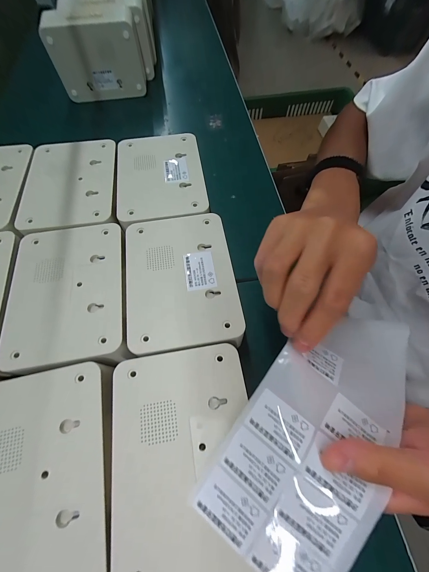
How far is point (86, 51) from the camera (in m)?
0.39
